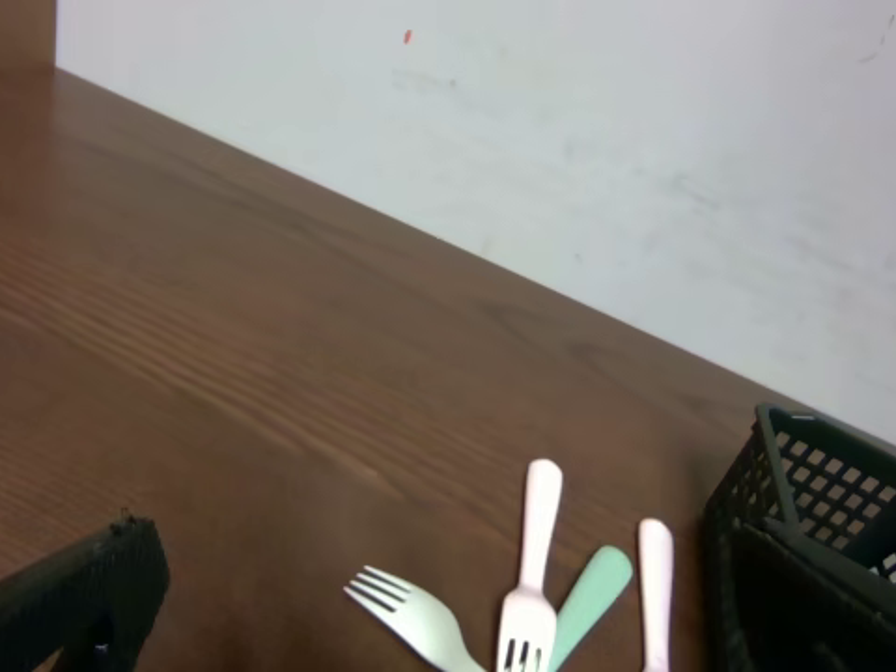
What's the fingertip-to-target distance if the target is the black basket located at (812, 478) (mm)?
About 371 millimeters
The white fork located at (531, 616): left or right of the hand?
Right
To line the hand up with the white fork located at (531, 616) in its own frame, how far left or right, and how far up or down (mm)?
Right by 45 millimeters; down by 185 millimeters
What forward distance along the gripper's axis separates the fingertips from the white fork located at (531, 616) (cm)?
About 13.8 centimeters
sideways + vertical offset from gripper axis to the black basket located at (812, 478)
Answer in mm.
Right by 233 millimeters; down by 174 millimeters
